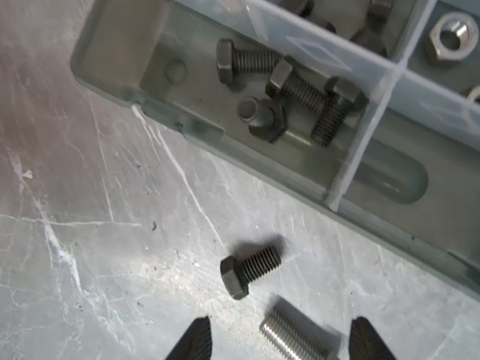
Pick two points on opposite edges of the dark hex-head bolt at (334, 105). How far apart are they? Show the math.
Physical size ≈ 3.3 cm
Endpoints: (312, 130), (354, 84)
Size in pixels = √((354 - 312)² + (130 - 84)²) = 62 px
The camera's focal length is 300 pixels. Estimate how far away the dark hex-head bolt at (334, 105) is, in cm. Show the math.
Depth = focal length · physical size / size in pixels = 300 · 3.3 / 62 = 16.0 cm
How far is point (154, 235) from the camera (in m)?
0.199
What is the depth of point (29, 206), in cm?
21.2
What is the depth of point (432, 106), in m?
0.139
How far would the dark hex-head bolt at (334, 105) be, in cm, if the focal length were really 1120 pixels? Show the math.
Depth = focal length · physical size / size in pixels = 1120 · 3.3 / 62 = 59.6 cm
